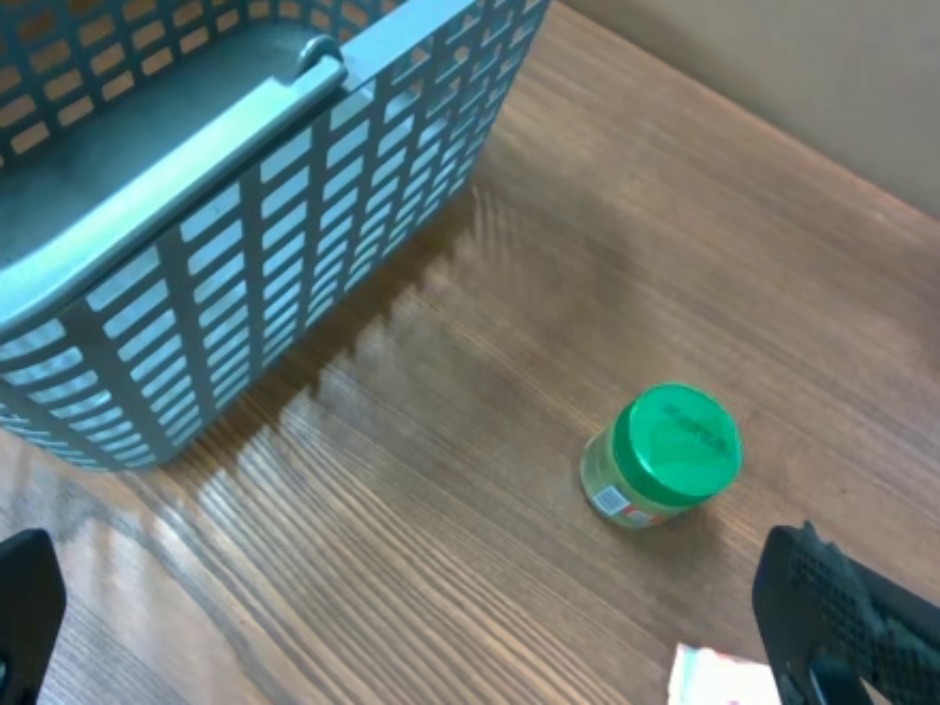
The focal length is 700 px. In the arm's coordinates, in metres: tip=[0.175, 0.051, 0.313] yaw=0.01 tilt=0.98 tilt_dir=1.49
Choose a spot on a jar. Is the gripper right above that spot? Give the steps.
Jar: at (663, 458)
Going straight down, the gripper lands at: (331, 674)
Error right in the picture ≈ 0.170 m
Error up in the picture ≈ 0.103 m
Picture right, in the arm's axes = (cos(yaw), sin(yaw)) = (cos(0.01), sin(0.01)) = (1.000, 0.010)
Picture up, in the arm's axes = (-sin(yaw), cos(yaw)) = (-0.010, 1.000)
Move = error right × picture right + error up × picture up = 0.170 × (1.000, 0.010) + 0.103 × (-0.010, 1.000) = (0.169, 0.105) m
Target = tip + move = (0.175, 0.051) + (0.169, 0.105) = (0.344, 0.156) m
Distance to move = √(0.169² + 0.105²) = 0.199 m
Lined up (within 0.02 m)? 0.199 ≥ 0.02, so no
